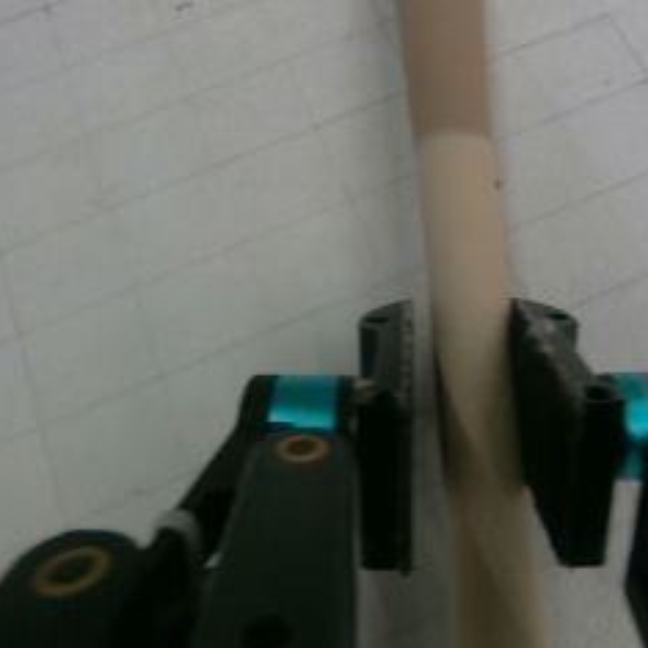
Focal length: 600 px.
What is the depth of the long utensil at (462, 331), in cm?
9.3
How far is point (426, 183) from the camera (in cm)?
10.3
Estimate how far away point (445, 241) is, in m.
0.098
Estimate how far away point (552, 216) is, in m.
0.122
